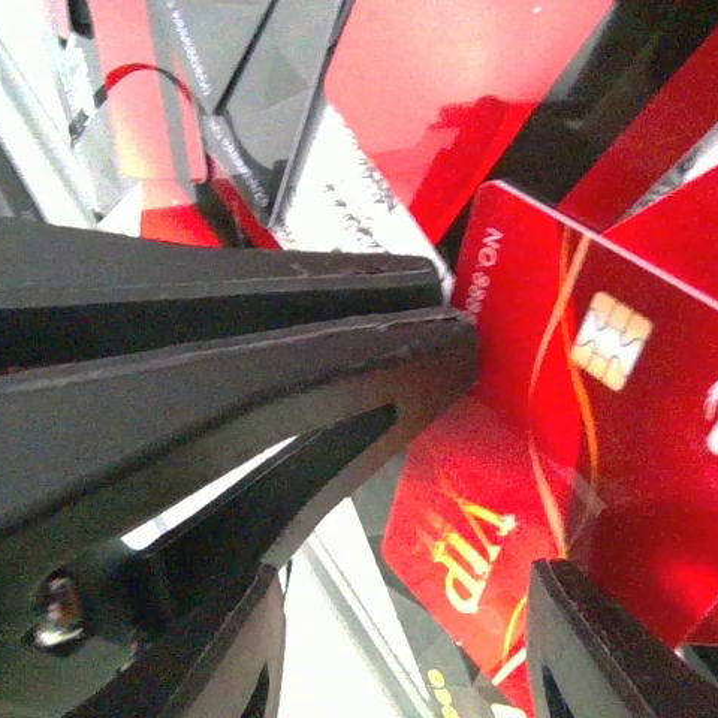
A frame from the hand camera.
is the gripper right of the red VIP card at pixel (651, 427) no
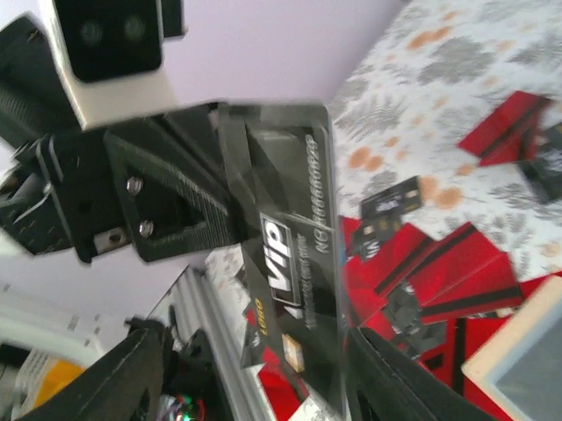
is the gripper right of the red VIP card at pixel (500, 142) no
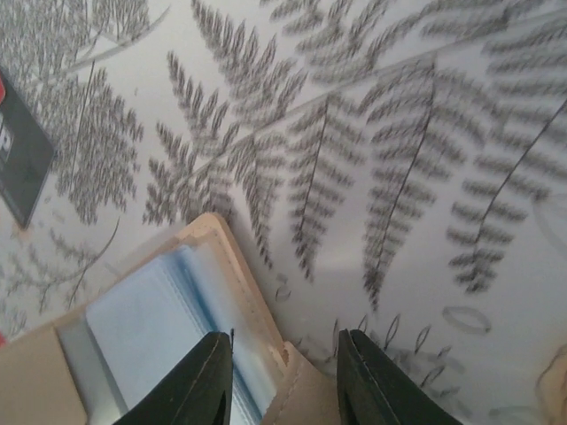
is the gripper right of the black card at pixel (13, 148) yes
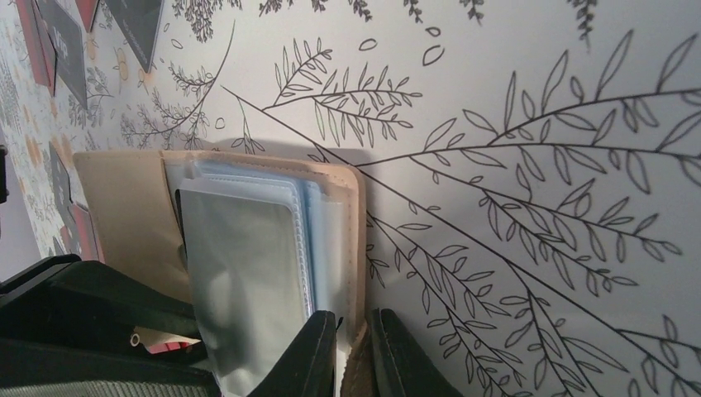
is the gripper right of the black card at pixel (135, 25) yes
